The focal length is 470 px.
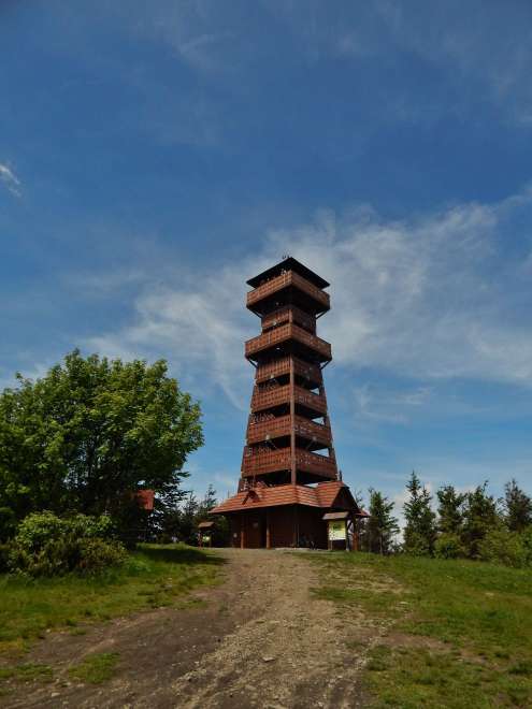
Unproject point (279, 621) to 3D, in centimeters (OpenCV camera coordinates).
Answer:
(38, 728, 1282)

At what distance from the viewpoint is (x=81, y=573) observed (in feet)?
53.9

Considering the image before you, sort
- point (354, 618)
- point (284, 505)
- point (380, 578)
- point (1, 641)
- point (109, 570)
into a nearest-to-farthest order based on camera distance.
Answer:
point (1, 641) → point (354, 618) → point (109, 570) → point (380, 578) → point (284, 505)

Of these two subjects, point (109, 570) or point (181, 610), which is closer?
point (181, 610)

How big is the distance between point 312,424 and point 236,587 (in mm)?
26877

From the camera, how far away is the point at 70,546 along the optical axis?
1684 centimetres

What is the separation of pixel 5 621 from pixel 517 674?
11.9m

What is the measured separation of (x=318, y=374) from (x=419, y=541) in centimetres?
1974

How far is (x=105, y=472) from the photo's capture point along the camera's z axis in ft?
71.2

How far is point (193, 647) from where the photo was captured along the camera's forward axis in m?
10.5

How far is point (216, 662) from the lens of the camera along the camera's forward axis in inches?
378

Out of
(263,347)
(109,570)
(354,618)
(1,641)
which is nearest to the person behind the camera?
(1,641)

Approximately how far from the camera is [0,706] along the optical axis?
7.59m

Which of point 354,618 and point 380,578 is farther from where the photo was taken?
point 380,578

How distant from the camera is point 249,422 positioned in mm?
45938

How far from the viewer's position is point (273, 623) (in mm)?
12586

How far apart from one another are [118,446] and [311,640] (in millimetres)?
13433

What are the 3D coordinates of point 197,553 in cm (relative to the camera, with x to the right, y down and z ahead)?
(-375, 1086, 2561)

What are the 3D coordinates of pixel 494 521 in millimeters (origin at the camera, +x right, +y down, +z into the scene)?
(22900, 16718, 47031)

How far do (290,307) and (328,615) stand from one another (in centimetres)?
3616

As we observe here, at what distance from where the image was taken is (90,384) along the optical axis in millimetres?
22859

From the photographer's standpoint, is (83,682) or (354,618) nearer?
(83,682)

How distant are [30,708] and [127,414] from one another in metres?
14.6
